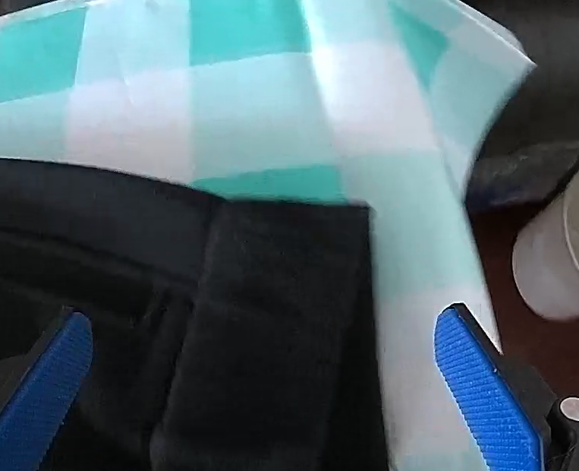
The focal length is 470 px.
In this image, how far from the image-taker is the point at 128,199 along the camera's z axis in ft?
0.522

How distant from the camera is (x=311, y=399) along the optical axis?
0.126 metres

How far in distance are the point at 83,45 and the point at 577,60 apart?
49.7 cm

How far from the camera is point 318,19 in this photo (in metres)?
0.212

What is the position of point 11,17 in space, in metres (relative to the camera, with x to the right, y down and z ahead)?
(-0.166, -0.127, 0.221)

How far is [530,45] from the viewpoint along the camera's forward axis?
1.370 feet

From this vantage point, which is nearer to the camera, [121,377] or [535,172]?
[121,377]

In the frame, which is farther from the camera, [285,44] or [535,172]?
[535,172]

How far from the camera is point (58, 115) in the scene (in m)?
0.196

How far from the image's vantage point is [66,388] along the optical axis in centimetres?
9.3

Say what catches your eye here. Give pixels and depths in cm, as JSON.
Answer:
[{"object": "ribbed waistband", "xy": [278, 368], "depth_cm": 12.9}]

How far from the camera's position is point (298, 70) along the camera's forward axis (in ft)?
0.662

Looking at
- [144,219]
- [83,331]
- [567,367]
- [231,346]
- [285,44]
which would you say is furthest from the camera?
[567,367]

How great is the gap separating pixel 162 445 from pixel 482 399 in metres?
0.086

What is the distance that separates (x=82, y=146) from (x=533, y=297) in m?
0.808

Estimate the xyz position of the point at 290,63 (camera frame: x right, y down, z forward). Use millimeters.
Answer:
(1, -78, 203)

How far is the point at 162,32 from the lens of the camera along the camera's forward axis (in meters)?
0.211

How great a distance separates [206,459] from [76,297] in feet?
0.233
